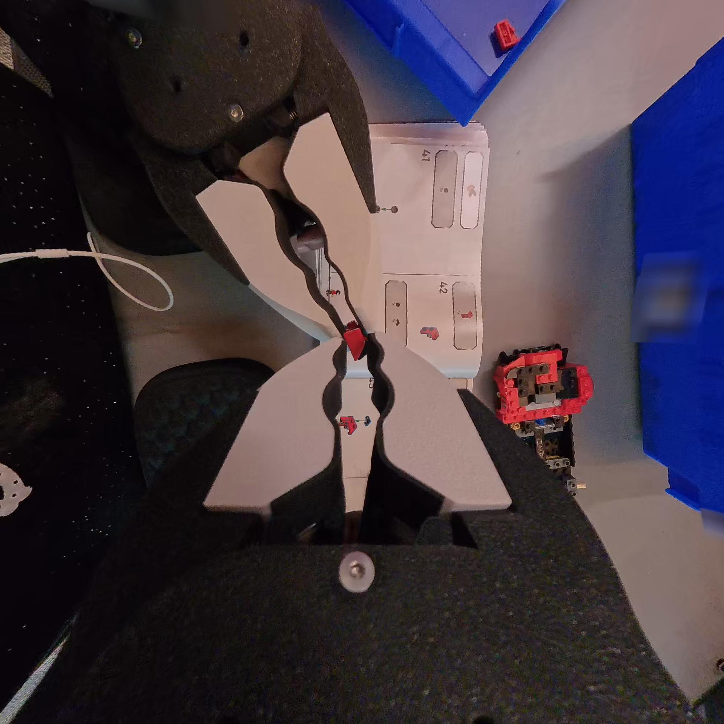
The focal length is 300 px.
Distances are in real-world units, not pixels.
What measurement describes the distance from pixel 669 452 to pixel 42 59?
0.52 metres

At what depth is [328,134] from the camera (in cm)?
12.0

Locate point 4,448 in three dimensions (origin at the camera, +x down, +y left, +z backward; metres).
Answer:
(0.047, 0.193, -0.164)

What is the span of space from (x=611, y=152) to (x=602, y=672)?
12.60 inches

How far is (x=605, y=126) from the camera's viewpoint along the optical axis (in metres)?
0.23

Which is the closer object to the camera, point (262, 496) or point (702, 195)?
point (262, 496)

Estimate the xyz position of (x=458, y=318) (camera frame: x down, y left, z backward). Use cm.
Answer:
(-3.4, -7.5, -23.7)

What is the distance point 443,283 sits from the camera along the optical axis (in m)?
0.24

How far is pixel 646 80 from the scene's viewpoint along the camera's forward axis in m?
0.23

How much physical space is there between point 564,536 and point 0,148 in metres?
0.32

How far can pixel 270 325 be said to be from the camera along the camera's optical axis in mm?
247

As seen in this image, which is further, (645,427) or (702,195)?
(645,427)

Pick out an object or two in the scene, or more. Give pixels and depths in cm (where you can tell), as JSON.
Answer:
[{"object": "white cable", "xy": [129, 274]}, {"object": "booklet", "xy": [427, 243], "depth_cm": 23.7}, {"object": "loose red brick", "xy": [505, 35], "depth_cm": 21.1}]

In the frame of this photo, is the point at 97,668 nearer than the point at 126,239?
Yes

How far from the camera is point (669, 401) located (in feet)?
0.74

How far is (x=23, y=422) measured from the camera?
0.574ft

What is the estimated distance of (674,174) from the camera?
0.20 m

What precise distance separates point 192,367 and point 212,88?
0.591 feet
